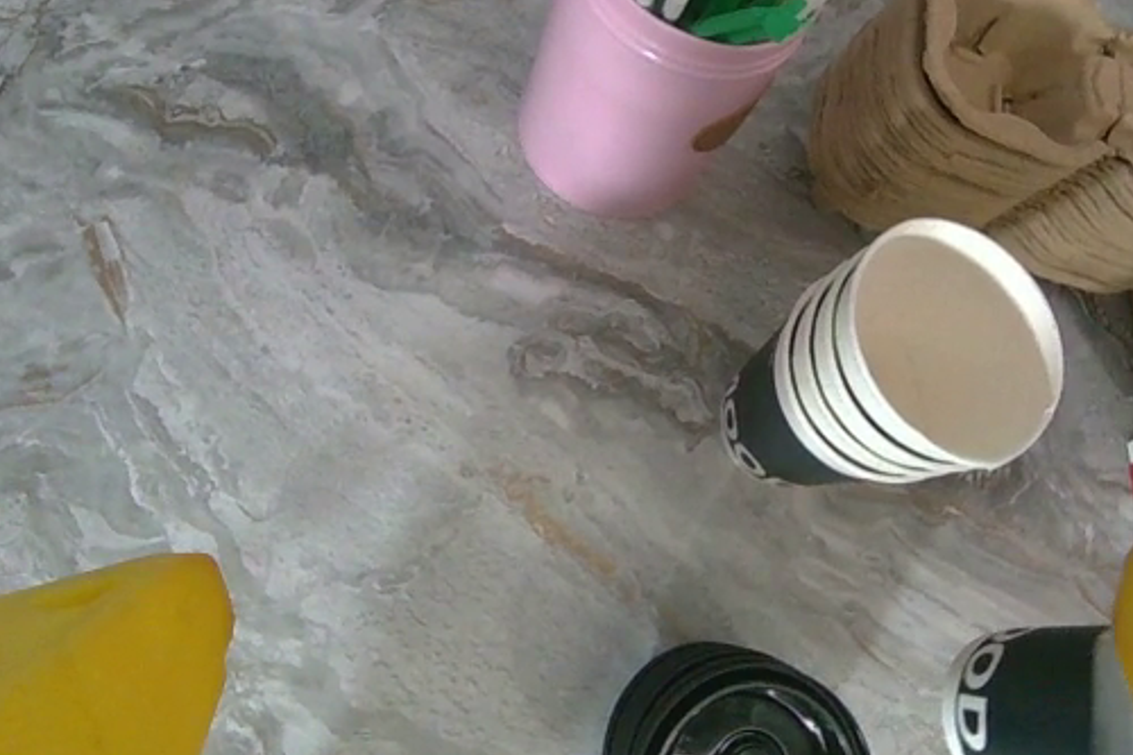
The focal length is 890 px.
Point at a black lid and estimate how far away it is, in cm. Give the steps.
Pixel: (717, 722)
Endpoints: (610, 725), (857, 725)
Size in pixels = 857 − 610 = 247 px
Actual size ≈ 9.6 cm
Distance from the camera = focal length × actual size / size in pixels = 890 × 9.6 / 247 = 34.6 cm
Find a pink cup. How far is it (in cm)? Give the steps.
Pixel: (631, 103)
Endpoints: (543, 39), (722, 141)
Size in pixels = √((722 − 543)² + (141 − 39)²) = 206 px
Actual size ≈ 9.2 cm
Distance from the camera = focal length × actual size / size in pixels = 890 × 9.2 / 206 = 39.7 cm
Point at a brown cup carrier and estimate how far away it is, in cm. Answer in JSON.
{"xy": [993, 87], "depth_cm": 44.0}
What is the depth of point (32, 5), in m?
0.425
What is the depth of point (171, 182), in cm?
41.2
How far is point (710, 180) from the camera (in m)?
0.496
